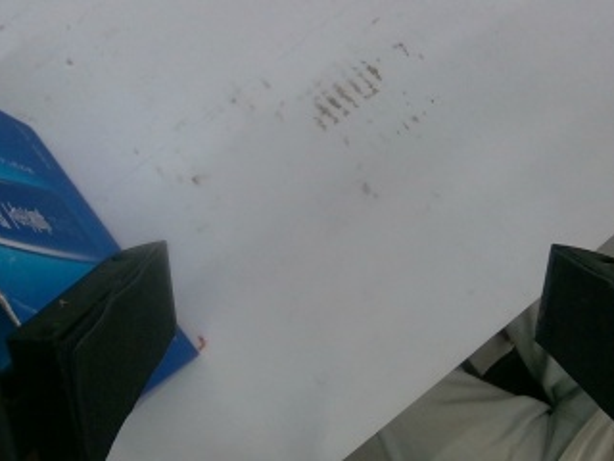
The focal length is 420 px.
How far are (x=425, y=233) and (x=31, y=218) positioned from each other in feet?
0.928

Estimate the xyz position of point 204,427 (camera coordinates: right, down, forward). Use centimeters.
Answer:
(-8.3, 15.9, 33.6)

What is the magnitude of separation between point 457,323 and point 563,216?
13.0 centimetres

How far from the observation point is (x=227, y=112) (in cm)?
36.0

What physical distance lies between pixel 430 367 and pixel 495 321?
0.067 metres

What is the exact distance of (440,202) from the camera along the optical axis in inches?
13.86

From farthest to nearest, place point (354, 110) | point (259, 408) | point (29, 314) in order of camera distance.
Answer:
point (354, 110), point (259, 408), point (29, 314)

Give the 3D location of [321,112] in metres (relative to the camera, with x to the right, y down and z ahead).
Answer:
(0.013, -0.102, 0.359)

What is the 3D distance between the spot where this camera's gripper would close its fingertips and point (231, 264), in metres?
0.247

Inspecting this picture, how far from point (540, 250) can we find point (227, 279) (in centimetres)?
26.4

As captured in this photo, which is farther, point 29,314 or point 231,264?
point 231,264

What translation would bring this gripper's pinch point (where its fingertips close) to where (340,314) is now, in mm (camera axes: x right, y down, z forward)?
(17, 61, 231)

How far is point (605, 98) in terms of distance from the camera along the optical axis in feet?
1.180

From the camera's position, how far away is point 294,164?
14.00 inches

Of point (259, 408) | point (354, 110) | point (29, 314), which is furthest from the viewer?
point (354, 110)

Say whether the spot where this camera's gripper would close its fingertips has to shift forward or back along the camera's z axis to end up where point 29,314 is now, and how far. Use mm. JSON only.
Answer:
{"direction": "forward", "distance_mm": 77}

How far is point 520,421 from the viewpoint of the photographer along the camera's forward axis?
1.517 ft

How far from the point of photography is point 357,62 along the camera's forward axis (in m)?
0.363

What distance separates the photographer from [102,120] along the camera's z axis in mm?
360

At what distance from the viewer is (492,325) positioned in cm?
34.3

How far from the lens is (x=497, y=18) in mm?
367

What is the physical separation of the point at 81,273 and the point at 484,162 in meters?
0.320

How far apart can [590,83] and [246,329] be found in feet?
1.203

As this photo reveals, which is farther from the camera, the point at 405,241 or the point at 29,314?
the point at 405,241

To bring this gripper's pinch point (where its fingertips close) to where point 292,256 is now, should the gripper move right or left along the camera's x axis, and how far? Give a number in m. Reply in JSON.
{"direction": "left", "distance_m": 0.023}

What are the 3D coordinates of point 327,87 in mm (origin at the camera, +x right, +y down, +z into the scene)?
(18, -124, 361)

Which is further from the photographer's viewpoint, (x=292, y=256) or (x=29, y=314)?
(x=292, y=256)
